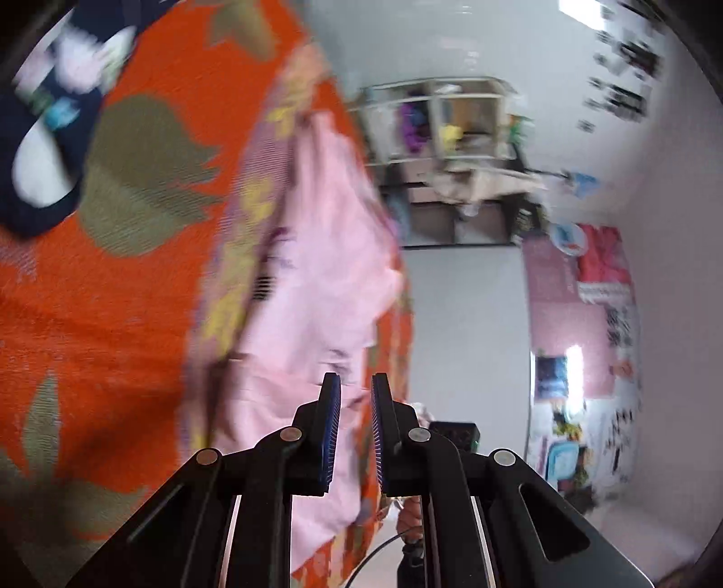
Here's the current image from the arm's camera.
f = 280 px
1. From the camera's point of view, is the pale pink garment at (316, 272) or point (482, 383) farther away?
Point (482, 383)
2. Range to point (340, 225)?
27.7 centimetres
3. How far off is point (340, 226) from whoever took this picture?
27.8 centimetres
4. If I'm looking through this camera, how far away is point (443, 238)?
155.8 centimetres
